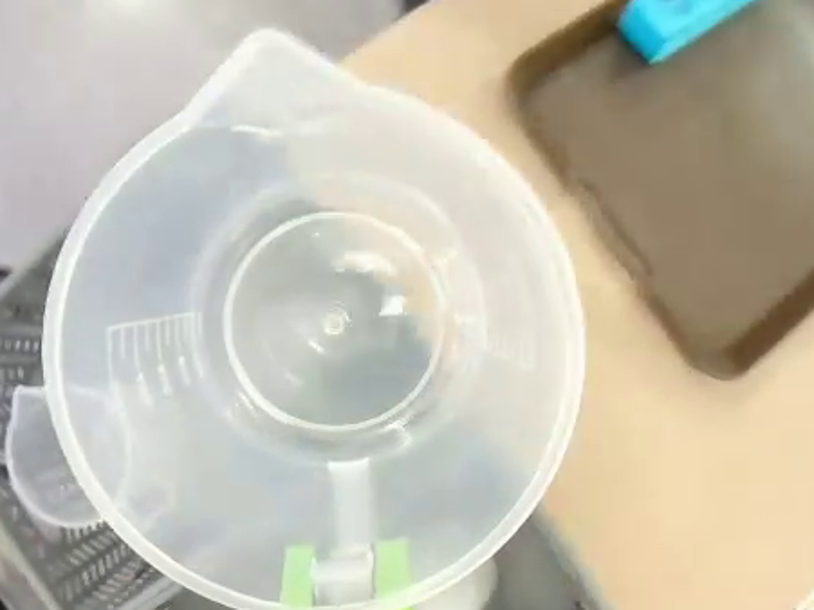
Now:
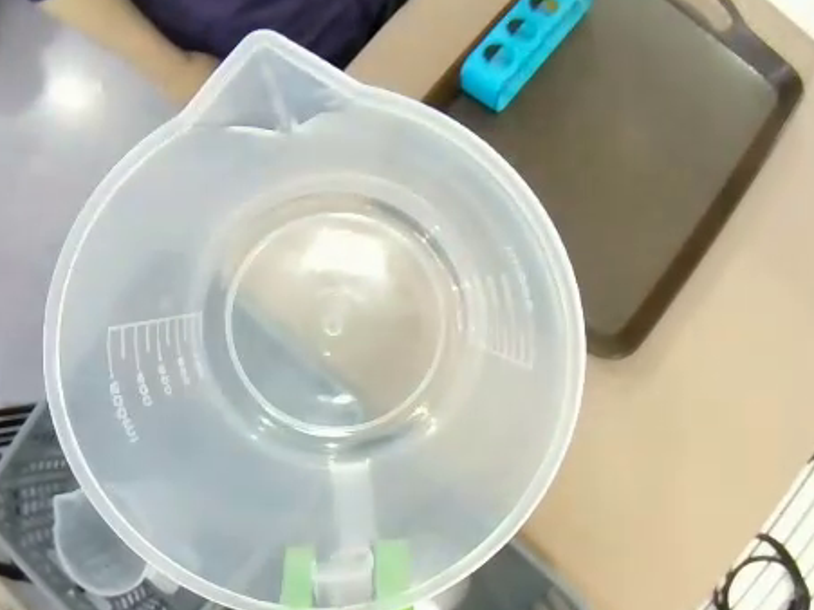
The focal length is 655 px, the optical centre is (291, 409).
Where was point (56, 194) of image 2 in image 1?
[92, 55]
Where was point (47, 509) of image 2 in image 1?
[5, 400]
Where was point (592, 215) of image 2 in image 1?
[728, 209]
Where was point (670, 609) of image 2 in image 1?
out of view
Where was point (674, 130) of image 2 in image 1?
out of view
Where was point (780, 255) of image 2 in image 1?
out of view
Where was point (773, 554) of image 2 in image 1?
out of view
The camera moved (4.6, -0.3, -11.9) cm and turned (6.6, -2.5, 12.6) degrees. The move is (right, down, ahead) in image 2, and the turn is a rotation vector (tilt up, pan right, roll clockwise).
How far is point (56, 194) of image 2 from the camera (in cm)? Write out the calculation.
In image 1: (92, 55)
Lens distortion: too large to triangulate
Estimated depth ~ 169.5 cm
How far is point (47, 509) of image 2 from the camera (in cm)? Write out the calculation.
In image 1: (5, 400)
Lens distortion: too large to triangulate
Estimated depth ~ 63.8 cm
